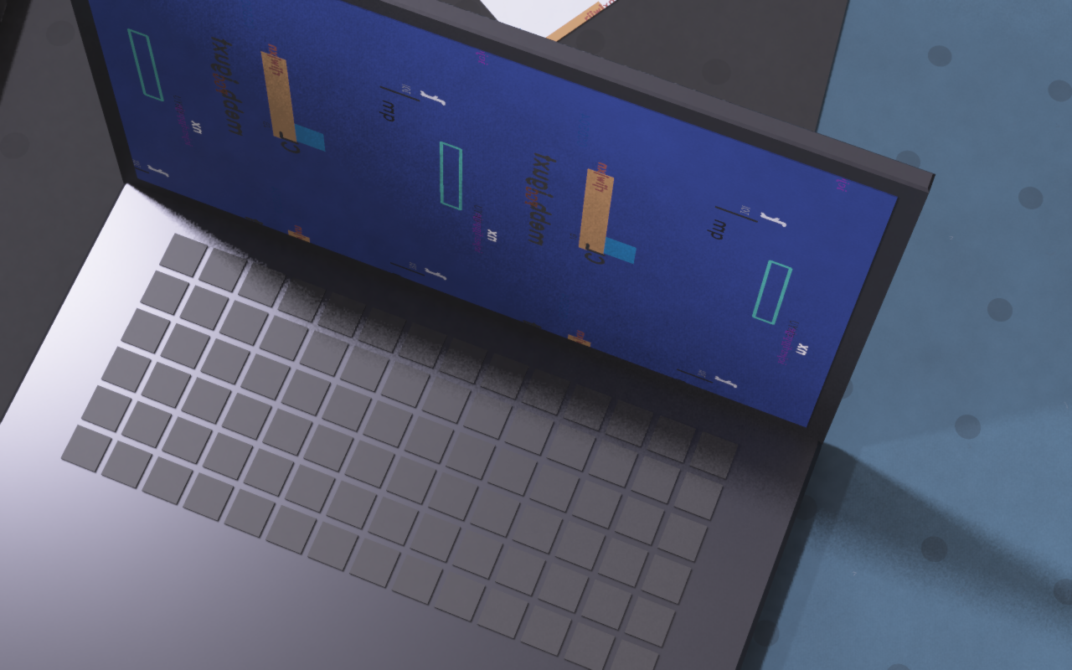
distance from the laptop at column 429, row 353 to pixel column 345, row 90?
[A] 4.5 centimeters
[B] 8.1 centimeters
[C] 14.8 centimeters
[D] 2.5 centimeters
C
Can you tell how far the laptop at column 429, row 353 is from the camera?
[A] 45.7 centimeters
[B] 81.3 centimeters
B
How far is pixel column 409, row 75 from me, looking through this camera?
[A] 242.5 centimeters
[B] 128.4 centimeters
[C] 68.0 centimeters
C
Give an estimate of the distance between pixel column 733, row 56 and pixel column 351, row 90.
[A] 23.7 centimeters
[B] 5.4 centimeters
[C] 11.3 centimeters
A
Which is the more faraway one, pixel column 733, row 56 or pixel column 449, row 207?
[A] pixel column 449, row 207
[B] pixel column 733, row 56
B
what depth is pixel column 315, row 102 at
[A] 181.7 centimeters
[B] 288.3 centimeters
[C] 114.5 centimeters
[D] 72.1 centimeters
D
What depth does the camera see pixel column 351, row 90 at?
[A] 150.3 centimeters
[B] 70.4 centimeters
B
Give me the direct distance from pixel column 220, row 559 to pixel column 449, row 207.
[A] 10.0 centimeters
[B] 17.6 centimeters
B
